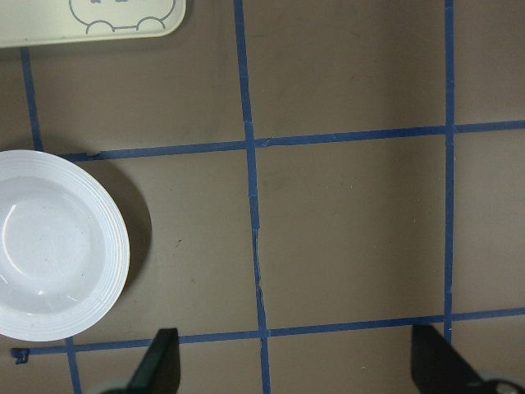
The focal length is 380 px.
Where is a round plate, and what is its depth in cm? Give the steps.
Position in the image: (64, 248)
Edge pixels: (64, 159), (64, 337)
Size in pixels = 337 − 159 = 178 px
True size ≈ 21.0 cm
Distance from the camera = focal length × true size ÷ size in pixels = 380 × 21.0 ÷ 178 = 44.8 cm
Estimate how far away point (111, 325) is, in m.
0.479
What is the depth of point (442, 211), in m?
0.469
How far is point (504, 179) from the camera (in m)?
0.465
